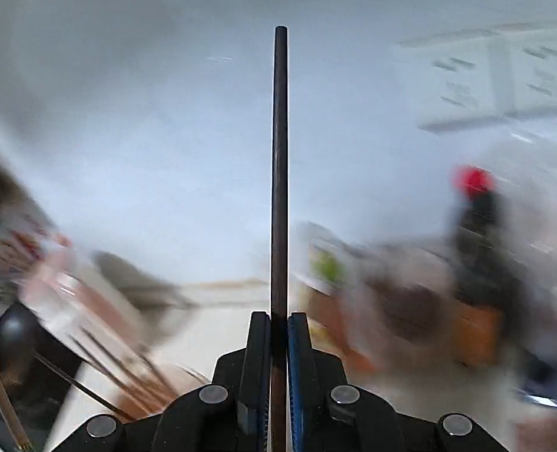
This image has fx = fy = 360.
<question>Tell me the distance from the viewpoint to the surface at [436, 76]. Answer in centimeters.</question>
<answer>30.0</answer>
<question>What's the depth of the surface at [152, 225] in this frame in centimeters?</question>
<answer>56.7</answer>
<question>What's the distance to the surface at [470, 220] from the camera position in centimeters?</question>
<answer>32.1</answer>
<question>Please tell me whether the surface at [444, 229] or the surface at [59, 293] is farther from the camera.</question>
<answer>surface at [59, 293]</answer>
<question>The surface at [303, 111] and the surface at [65, 309]: which of them is farther from the lens?</question>
<answer>surface at [65, 309]</answer>
<question>The surface at [152, 225] from the surface at [470, 220], distance in centimeters?</question>
<answer>45.9</answer>
